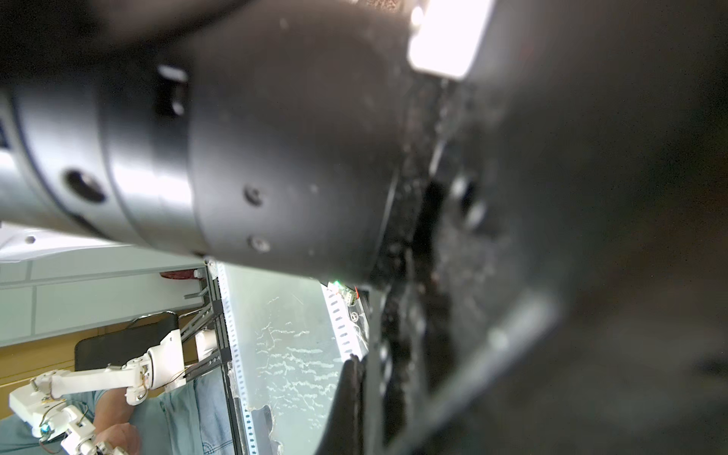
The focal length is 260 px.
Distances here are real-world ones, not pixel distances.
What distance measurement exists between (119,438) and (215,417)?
0.749 feet

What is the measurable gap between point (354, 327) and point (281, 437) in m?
0.294

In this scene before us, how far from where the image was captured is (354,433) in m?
0.062

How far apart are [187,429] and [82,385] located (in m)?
0.302

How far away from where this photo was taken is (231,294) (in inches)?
23.91

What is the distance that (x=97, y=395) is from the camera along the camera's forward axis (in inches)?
27.33

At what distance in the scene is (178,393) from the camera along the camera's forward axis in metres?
0.845

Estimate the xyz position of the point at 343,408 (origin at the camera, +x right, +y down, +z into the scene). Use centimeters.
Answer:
(-0.5, 4.6, 6.9)

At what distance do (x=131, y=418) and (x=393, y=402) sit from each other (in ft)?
3.455

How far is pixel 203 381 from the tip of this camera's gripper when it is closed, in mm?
1023

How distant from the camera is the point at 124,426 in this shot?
66.2 centimetres

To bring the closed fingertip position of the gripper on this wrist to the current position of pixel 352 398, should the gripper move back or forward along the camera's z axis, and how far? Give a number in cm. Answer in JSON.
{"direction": "back", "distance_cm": 2.3}

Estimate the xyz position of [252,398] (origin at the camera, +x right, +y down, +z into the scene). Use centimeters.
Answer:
(-23.2, 34.2, 54.1)

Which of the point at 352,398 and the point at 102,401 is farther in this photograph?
the point at 102,401

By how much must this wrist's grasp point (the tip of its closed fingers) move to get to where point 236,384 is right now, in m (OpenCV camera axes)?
(-0.290, 0.291, 0.493)

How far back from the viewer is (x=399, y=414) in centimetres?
4.9

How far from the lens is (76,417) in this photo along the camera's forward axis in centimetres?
57.6

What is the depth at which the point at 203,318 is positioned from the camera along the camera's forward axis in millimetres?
665

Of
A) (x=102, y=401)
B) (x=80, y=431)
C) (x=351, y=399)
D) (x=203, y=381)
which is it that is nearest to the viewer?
(x=351, y=399)

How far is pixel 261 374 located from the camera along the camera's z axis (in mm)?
519

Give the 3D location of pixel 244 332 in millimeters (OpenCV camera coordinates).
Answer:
(-262, 221, 569)

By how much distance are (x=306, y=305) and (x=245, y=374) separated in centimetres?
28.0

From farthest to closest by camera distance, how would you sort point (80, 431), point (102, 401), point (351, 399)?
1. point (102, 401)
2. point (80, 431)
3. point (351, 399)

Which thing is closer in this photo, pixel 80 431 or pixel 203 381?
pixel 80 431

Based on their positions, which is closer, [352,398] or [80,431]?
[352,398]

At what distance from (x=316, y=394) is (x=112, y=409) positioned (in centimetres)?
67.8
